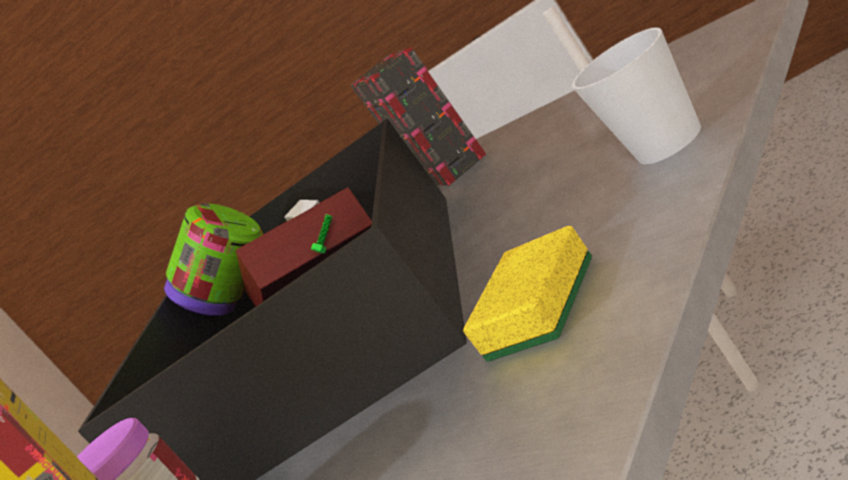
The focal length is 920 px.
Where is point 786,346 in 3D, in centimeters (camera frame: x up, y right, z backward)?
(-22.3, 75.9, -191.9)

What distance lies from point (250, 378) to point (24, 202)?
3470mm

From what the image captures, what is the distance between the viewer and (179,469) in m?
0.622

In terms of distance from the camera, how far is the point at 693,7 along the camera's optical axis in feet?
9.845

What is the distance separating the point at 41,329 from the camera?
13.545 ft

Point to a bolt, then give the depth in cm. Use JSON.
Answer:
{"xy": [322, 235], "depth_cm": 92.1}

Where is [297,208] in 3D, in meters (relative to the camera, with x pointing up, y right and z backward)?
(0.035, -0.142, -1.031)

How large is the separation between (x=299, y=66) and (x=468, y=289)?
104.72 inches

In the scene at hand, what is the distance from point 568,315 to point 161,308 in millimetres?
498

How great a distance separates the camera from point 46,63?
3.516 meters

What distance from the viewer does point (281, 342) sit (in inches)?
28.27

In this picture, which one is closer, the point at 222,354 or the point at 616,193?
the point at 222,354

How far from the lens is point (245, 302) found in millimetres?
1133

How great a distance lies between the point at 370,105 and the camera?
1169 mm

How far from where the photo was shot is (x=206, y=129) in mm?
3522

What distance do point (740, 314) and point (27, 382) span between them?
317.4 centimetres

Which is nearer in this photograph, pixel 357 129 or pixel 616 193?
pixel 616 193
